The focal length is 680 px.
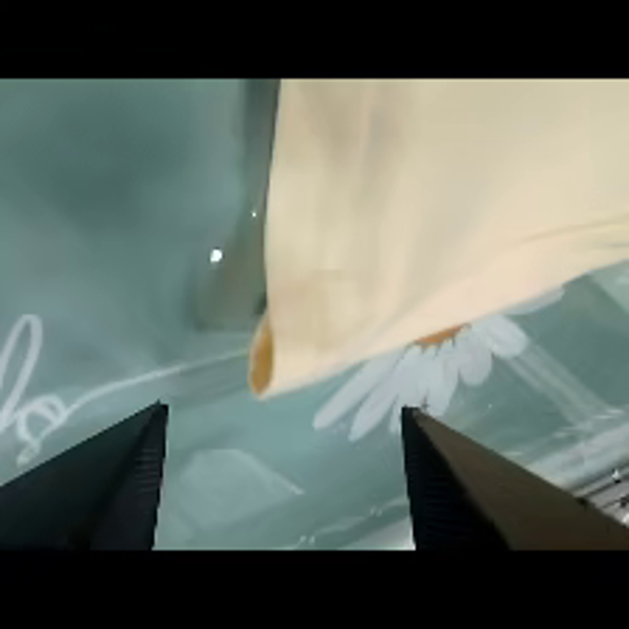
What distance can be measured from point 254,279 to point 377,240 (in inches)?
1.46

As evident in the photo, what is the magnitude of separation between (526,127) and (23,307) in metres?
0.14

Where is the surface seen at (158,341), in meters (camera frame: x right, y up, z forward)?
(-0.033, -0.004, 0.167)

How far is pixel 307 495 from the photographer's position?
25.0cm

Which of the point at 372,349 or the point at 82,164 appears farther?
the point at 372,349

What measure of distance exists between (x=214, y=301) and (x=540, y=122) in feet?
0.34

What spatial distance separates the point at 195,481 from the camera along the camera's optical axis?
21.0 cm

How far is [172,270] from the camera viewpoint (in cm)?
15.6

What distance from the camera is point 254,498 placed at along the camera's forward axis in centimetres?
23.2

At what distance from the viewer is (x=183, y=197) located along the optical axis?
146mm

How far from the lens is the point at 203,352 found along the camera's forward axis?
0.581ft

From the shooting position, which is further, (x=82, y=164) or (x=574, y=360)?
(x=574, y=360)

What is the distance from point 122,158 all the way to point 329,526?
0.19 metres

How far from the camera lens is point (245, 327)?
17.9 centimetres

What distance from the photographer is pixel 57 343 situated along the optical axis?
0.15 metres

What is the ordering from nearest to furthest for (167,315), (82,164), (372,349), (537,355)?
(82,164)
(167,315)
(372,349)
(537,355)

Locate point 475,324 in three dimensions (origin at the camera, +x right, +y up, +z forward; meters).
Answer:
(0.064, 0.000, 0.236)

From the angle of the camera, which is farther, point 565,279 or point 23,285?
point 565,279

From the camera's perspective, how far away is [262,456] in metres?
0.22

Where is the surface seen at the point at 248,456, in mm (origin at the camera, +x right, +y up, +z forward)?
(-14, -42, 215)

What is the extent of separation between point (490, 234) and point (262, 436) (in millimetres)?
94

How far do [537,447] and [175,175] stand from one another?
0.26 m

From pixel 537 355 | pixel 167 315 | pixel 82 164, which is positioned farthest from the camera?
pixel 537 355
